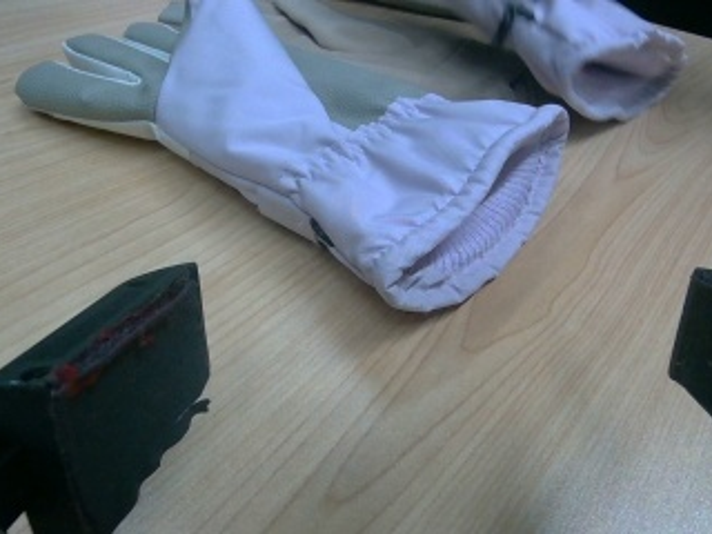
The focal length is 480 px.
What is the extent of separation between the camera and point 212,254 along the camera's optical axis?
0.582 feet

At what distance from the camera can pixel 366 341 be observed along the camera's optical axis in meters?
0.150

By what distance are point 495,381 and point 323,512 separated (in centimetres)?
5.9

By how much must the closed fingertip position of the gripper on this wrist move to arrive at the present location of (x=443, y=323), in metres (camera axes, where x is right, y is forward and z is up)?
(0.010, 0.042, -0.011)

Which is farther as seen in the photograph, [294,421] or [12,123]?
[12,123]

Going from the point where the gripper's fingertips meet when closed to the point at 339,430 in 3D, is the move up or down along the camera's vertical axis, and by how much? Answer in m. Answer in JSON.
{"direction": "down", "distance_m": 0.036}

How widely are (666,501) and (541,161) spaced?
114mm

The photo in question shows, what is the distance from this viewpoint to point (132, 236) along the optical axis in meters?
0.184

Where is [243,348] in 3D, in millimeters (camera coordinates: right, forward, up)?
(-33, 149, -24)

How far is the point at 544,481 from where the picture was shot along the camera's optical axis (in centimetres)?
11.8

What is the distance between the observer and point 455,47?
0.940ft

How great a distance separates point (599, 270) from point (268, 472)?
0.433 ft

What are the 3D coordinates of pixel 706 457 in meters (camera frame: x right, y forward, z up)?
(0.094, 0.121, -0.051)

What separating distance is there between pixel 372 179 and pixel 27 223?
0.434ft

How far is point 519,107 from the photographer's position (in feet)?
0.537

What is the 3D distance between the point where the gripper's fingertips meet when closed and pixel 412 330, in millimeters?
42

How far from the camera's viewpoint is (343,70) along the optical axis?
229mm

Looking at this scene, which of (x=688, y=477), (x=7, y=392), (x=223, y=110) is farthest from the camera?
(x=223, y=110)

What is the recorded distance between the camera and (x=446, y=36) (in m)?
0.294

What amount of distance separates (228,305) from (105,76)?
0.142 meters

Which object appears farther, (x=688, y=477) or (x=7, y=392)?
(x=688, y=477)

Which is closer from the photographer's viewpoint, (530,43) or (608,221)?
(608,221)

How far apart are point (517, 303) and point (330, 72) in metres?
0.141

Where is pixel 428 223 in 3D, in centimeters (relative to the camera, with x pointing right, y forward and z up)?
(2.2, 14.2, 1.3)

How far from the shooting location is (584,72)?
0.746 feet

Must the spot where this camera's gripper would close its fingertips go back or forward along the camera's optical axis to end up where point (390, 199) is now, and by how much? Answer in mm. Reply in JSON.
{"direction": "forward", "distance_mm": 40}

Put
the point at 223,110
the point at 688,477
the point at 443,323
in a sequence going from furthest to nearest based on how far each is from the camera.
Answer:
1. the point at 223,110
2. the point at 443,323
3. the point at 688,477
